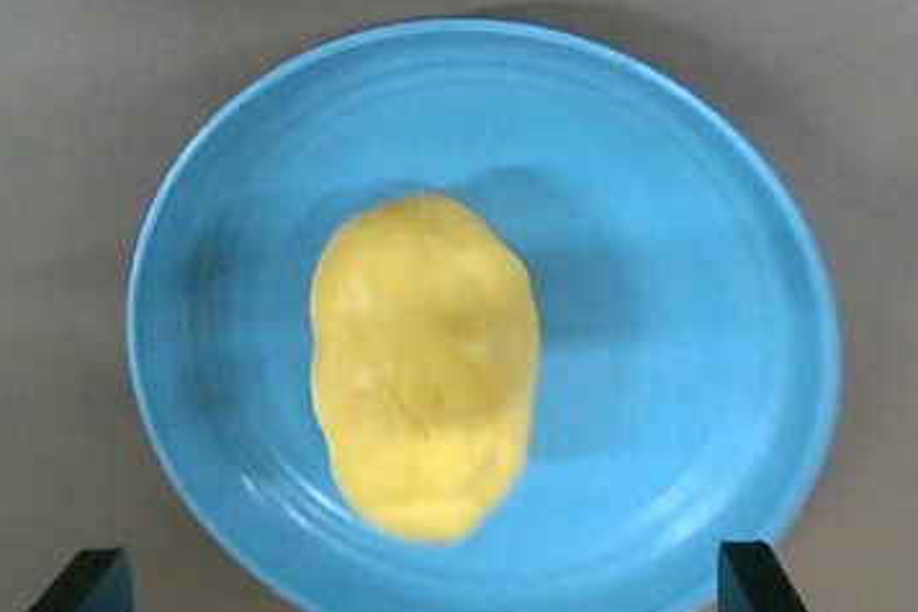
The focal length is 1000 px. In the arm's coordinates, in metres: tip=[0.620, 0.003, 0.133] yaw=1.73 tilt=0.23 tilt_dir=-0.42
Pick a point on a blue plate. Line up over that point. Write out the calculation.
Blue plate: at (687, 376)
Going straight down, the gripper lands at: (494, 318)
Error right in the picture ≈ 0.053 m
Error up in the picture ≈ -0.033 m
Picture right, in the arm's axes = (cos(yaw), sin(yaw)) = (cos(1.73), sin(1.73)) = (-0.159, 0.987)
Picture up, in the arm's axes = (-sin(yaw), cos(yaw)) = (-0.987, -0.159)
Move = error right × picture right + error up × picture up = 0.053 × (-0.159, 0.987) + (-0.033) × (-0.987, -0.159) = (0.024, 0.058) m
Goal = tip + move = (0.620, 0.003) + (0.024, 0.058) = (0.644, 0.061) m
Distance to move = √(0.024² + 0.058²) = 0.063 m
Lined up to begin with (within 0.02 m)? 0.063 ≥ 0.02, so no
